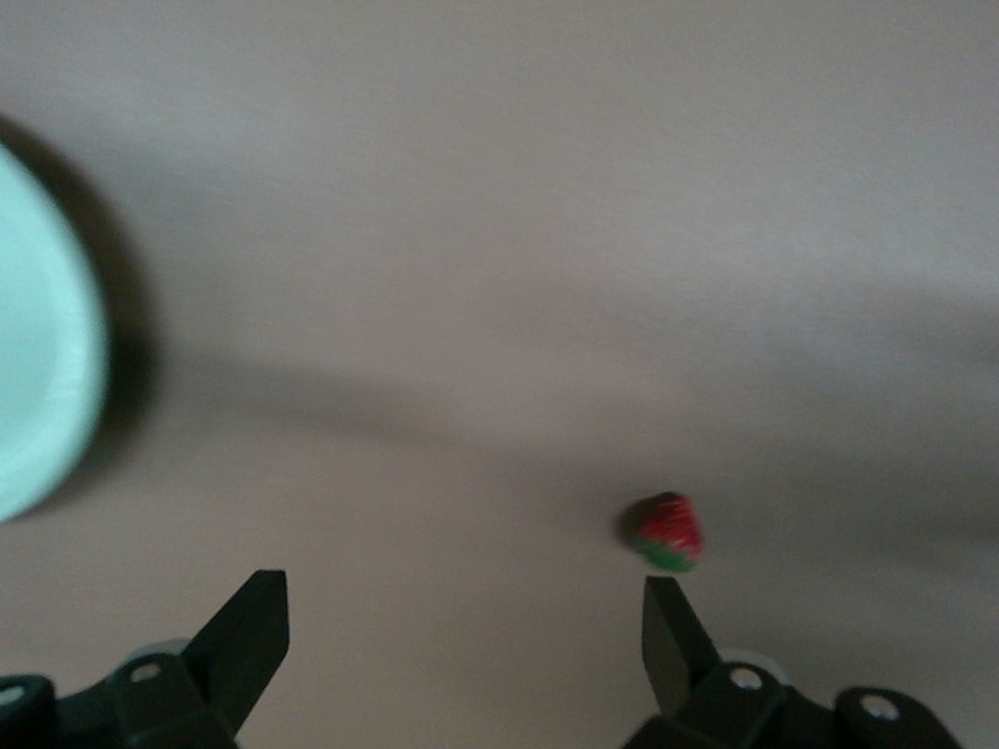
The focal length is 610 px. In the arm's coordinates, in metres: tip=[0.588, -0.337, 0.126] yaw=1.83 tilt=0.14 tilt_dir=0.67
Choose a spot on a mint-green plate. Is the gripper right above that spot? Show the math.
Mint-green plate: at (53, 331)
Spot straight below the gripper: (467, 449)
Gap right in the image ≈ -0.182 m
Gap up in the image ≈ 0.064 m
Image right, in the arm's axes = (cos(yaw), sin(yaw)) = (cos(1.83), sin(1.83)) = (-0.256, 0.967)
Image up, in the arm's axes = (-sin(yaw), cos(yaw)) = (-0.967, -0.256)
Move = gap right * image right + gap up * image up = -0.182 * (-0.256, 0.967) + 0.064 * (-0.967, -0.256) = (-0.015, -0.192) m
Target = tip + move = (0.588, -0.337) + (-0.015, -0.192) = (0.573, -0.529) m
Length of the move = sqrt((-0.015)^2 + (-0.192)^2) = 0.193 m
Lined up (within 0.02 m)? 0.193 >= 0.02, so no
